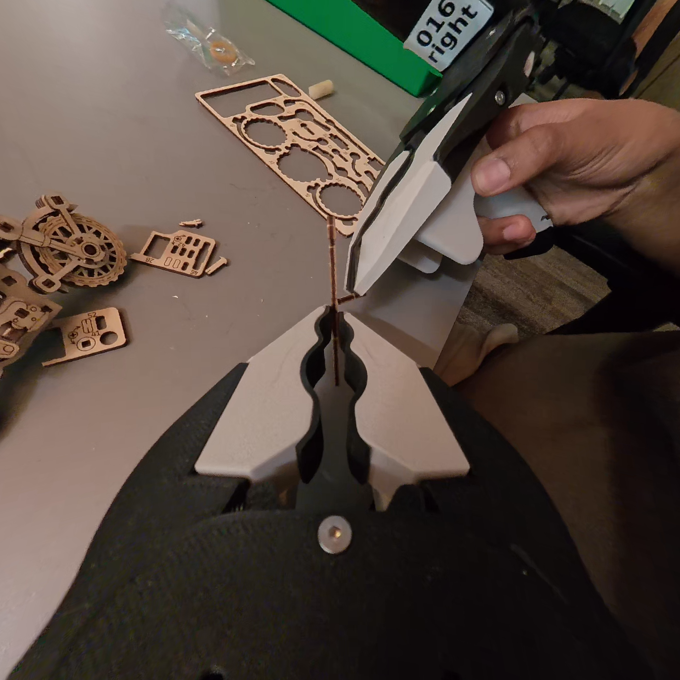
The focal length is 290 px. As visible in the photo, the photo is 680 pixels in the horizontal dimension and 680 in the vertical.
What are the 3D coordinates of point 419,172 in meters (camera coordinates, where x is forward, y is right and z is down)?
(0.126, 0.035, -0.074)

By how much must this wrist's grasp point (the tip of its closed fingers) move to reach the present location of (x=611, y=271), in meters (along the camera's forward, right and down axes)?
(0.084, 0.225, -0.043)

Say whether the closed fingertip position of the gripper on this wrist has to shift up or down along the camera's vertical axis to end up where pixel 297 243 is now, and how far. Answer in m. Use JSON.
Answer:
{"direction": "up", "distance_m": 0.051}

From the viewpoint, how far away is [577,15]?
1442mm

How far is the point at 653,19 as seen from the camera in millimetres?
1385

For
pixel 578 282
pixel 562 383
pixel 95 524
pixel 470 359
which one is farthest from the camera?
pixel 578 282

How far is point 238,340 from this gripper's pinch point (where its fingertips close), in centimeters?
5.8

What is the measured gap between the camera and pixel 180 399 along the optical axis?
0.138 metres

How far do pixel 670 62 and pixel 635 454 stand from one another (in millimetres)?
4296

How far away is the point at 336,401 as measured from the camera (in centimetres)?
15.6

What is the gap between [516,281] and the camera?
1328 mm

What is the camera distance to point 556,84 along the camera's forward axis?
208.2cm

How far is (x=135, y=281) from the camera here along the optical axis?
0.155 metres

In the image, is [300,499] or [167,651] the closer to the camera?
[167,651]

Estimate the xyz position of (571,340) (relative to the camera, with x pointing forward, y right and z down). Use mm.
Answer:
(192, 155, 1)

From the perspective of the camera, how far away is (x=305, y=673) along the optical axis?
3.7 cm

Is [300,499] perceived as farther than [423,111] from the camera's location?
No

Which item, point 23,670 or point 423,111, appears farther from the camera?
point 423,111

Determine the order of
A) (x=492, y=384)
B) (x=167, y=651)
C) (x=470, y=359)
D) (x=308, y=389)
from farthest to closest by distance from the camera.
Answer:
(x=470, y=359)
(x=492, y=384)
(x=308, y=389)
(x=167, y=651)

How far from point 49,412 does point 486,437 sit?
0.170 m

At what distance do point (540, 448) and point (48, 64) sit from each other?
0.397 m

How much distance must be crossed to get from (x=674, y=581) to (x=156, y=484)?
161mm

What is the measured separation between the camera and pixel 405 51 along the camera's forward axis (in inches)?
11.00

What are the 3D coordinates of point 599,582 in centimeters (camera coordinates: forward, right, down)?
(10.6, 9.6, 9.0)

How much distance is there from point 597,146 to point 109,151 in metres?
0.284

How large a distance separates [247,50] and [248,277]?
0.250 meters

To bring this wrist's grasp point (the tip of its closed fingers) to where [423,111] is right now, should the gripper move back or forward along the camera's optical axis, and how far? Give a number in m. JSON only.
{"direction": "forward", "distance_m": 0.020}
